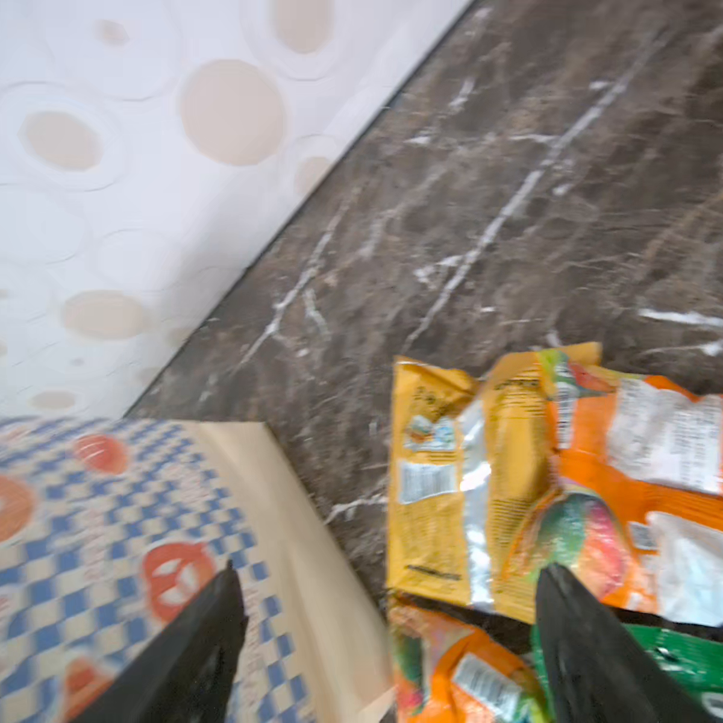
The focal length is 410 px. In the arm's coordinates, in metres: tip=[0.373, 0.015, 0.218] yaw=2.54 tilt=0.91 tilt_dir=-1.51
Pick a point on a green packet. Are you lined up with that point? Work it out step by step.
Green packet: at (700, 664)
Spot straight below the gripper: (570, 515)
Offset right in the image ≈ 0.045 m
Offset up in the image ≈ -0.064 m
Image right, in the arm's axes = (cos(yaw), sin(yaw)) = (cos(2.54), sin(2.54)) = (-0.824, 0.566)
Image up, in the arm's axes = (-sin(yaw), cos(yaw)) = (-0.566, -0.824)
Move = offset right × image right + offset up × image up = 0.045 × (-0.824, 0.566) + (-0.064) × (-0.566, -0.824) = (-0.001, 0.078) m
New position = tip + move = (0.373, 0.015) + (-0.001, 0.078) = (0.372, 0.093) m
Length of the move = √((-0.001)² + 0.078²) = 0.078 m
Lined up (within 0.02 m)? 0.078 ≥ 0.02, so no
